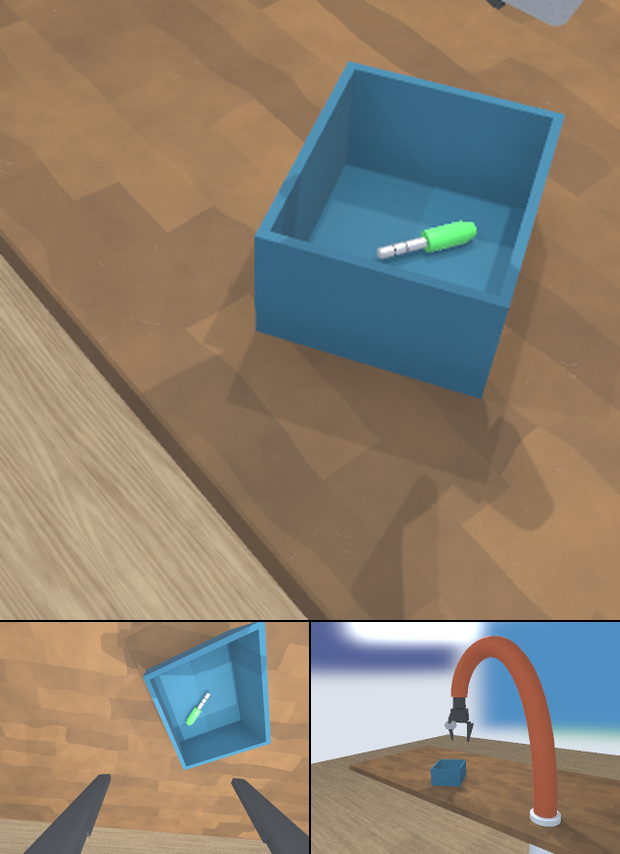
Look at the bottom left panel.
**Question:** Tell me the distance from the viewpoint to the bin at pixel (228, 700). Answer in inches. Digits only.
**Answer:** 10

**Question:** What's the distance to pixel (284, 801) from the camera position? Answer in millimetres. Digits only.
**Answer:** 383

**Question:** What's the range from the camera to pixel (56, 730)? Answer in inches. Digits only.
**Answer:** 11

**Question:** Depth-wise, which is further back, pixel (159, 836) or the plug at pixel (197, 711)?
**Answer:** pixel (159, 836)

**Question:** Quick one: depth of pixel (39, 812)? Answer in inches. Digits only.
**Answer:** 16

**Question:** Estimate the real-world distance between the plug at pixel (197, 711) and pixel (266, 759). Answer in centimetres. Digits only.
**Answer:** 20

